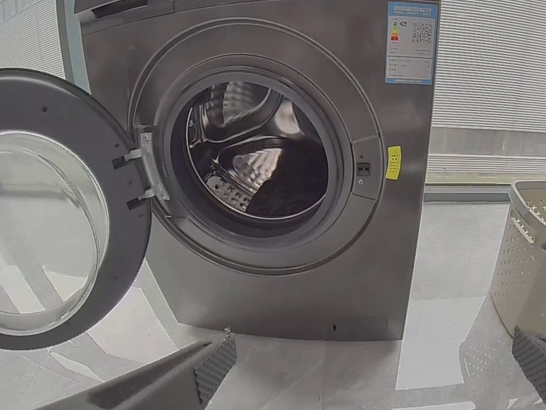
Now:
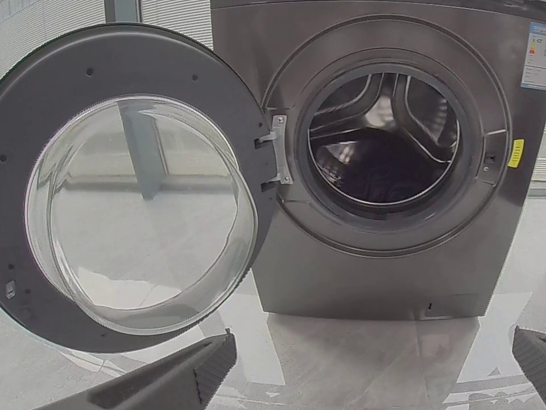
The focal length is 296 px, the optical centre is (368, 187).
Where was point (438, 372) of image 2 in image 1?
[338, 400]
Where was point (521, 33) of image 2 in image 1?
[377, 20]
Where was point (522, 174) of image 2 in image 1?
[409, 186]
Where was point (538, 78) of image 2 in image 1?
[408, 70]
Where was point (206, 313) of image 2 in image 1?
[64, 321]
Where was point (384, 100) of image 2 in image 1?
[289, 106]
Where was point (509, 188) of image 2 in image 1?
[398, 201]
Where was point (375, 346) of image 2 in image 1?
[279, 365]
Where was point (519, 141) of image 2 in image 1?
[395, 148]
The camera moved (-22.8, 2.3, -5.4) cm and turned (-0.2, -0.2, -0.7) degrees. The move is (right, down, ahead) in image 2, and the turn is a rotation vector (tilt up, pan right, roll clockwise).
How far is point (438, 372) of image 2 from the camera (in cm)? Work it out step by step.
Match in image 1: (338, 400)
Lens distortion: too large to triangulate
Depth ≈ 59.9 cm
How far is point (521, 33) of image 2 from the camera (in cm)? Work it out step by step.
Match in image 1: (377, 20)
Lens distortion: too large to triangulate
Depth ≈ 40.8 cm
